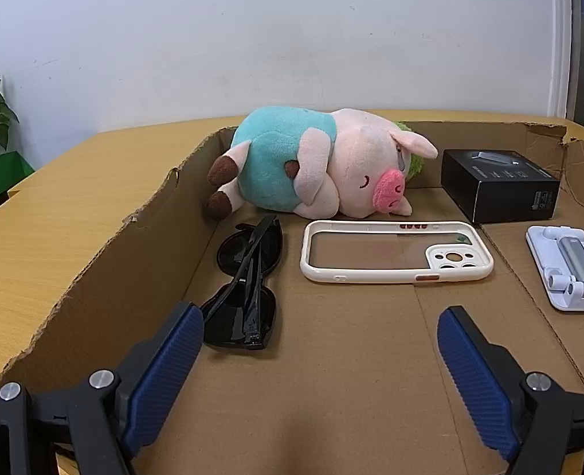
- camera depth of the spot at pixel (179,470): 13.6 centimeters.
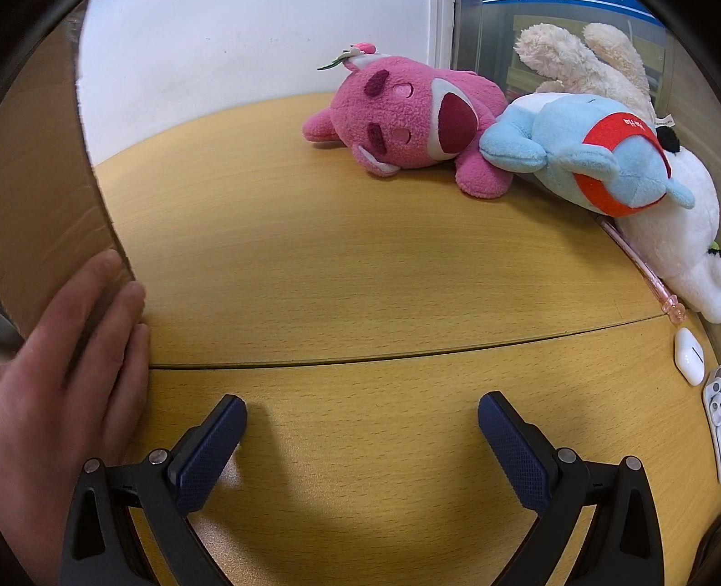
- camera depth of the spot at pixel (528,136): 18.6 centimeters.
